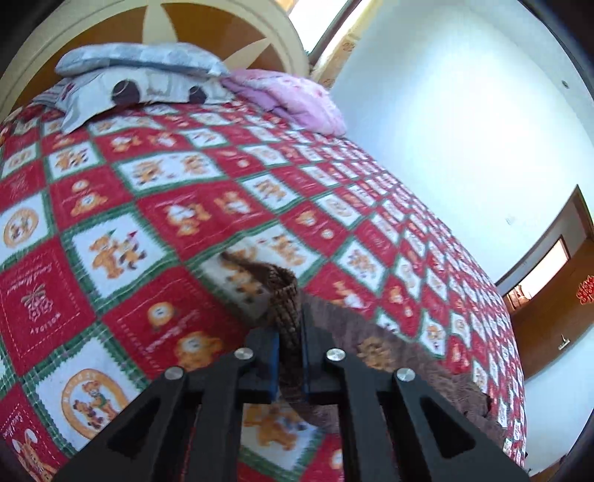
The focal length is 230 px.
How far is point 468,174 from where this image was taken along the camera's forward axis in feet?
4.747

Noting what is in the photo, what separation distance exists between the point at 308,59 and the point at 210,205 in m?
1.368

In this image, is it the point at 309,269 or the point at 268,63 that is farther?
the point at 268,63

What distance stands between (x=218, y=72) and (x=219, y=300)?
2.010 feet

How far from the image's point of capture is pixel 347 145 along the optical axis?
1.002 m

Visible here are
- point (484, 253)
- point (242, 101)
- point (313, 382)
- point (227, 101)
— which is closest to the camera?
point (313, 382)

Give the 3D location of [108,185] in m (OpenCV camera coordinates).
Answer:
(-0.206, -0.077, 0.188)

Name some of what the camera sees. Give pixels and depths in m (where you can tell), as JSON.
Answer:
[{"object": "grey patterned pillow", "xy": [145, 55]}, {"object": "crumpled pink blanket", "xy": [290, 96], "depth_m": 0.736}]

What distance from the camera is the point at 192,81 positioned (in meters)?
0.448

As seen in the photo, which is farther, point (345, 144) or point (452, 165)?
point (452, 165)

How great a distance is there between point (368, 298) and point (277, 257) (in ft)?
0.448

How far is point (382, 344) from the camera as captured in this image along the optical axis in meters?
0.236

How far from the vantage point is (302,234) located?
1.029ft

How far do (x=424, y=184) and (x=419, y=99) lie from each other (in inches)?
30.40

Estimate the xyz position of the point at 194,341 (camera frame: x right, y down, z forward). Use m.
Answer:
(-0.070, 0.064, 0.146)

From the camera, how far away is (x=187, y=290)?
171mm

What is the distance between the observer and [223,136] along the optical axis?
0.411 meters

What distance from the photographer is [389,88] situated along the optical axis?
145.6 cm
